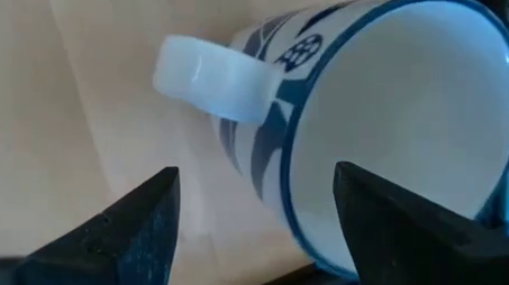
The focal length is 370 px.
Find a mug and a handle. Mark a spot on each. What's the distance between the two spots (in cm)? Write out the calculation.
Mug: at (283, 84), depth ~ 9.9 cm
Handle: at (208, 75), depth ~ 9.9 cm
Offset across the image ~ 2.1 cm
Depth offset = 9.9 - 9.9 = 0.0 cm
Total distance = sqrt(offset across the image**2 + depth offset**2) = sqrt(2.1**2 + 0.0**2) = 2.1 cm
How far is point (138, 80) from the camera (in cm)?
18.0
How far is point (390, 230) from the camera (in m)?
0.07
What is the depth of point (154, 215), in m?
0.08
